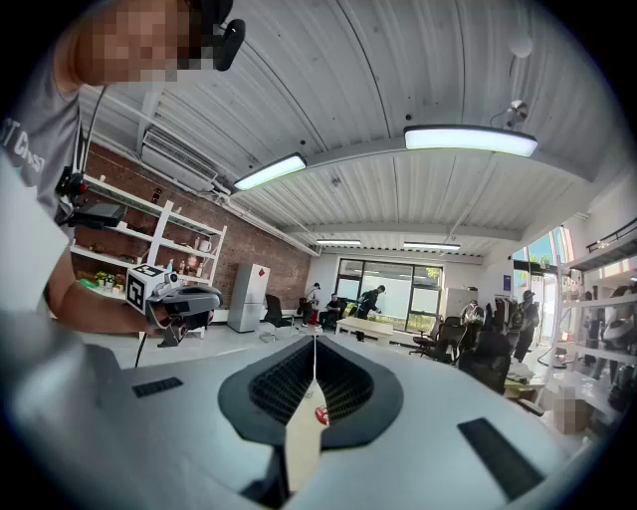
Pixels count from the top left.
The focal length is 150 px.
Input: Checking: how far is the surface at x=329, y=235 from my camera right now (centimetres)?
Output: 442.6 centimetres.
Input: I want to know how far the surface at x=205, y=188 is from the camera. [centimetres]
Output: 206.8 centimetres.
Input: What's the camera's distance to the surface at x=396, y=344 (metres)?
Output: 3.783 metres.
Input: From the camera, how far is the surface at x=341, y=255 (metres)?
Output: 5.352 metres.
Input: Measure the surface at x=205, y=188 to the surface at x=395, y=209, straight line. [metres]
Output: 3.313 metres.
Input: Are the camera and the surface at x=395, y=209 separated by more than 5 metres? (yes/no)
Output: No.
